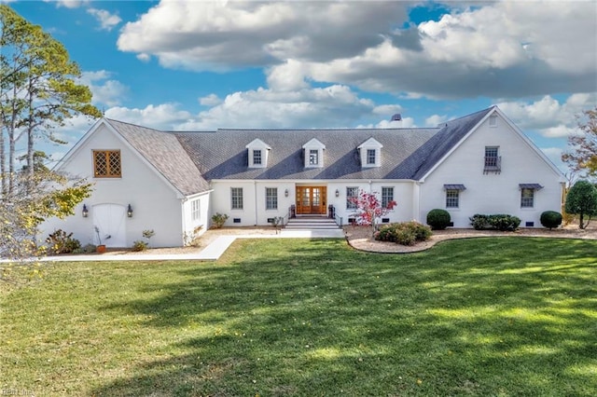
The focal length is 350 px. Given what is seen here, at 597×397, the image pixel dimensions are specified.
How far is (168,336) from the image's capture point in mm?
7625

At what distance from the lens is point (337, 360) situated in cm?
651

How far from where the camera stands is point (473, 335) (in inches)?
296

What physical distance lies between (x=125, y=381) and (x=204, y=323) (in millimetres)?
2452

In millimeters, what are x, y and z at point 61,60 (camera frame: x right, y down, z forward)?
(-16865, -9841, 24938)

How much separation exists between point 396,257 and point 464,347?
8007mm

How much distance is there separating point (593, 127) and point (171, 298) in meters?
31.0

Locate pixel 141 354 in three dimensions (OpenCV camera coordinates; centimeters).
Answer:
(-307, 306, 687)

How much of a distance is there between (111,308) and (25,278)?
557cm

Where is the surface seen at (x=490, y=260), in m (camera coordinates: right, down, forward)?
(7.70, 2.49, 14.09)

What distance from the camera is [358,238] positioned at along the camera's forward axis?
1919 cm

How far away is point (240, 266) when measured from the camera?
1380 centimetres

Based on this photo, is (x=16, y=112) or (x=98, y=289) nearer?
(x=98, y=289)

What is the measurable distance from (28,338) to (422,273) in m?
11.3

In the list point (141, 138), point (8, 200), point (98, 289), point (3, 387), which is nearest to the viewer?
point (3, 387)

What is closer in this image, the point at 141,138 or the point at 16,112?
the point at 141,138

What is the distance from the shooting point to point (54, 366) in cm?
649

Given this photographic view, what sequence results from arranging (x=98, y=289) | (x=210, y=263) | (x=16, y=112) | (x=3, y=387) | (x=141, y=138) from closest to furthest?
(x=3, y=387) < (x=98, y=289) < (x=210, y=263) < (x=141, y=138) < (x=16, y=112)

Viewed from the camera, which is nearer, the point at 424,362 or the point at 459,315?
the point at 424,362

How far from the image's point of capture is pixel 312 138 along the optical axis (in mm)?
27156

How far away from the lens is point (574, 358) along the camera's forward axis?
21.6 ft

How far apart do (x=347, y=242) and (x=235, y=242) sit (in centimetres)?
588

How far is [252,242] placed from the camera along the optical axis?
18484 mm
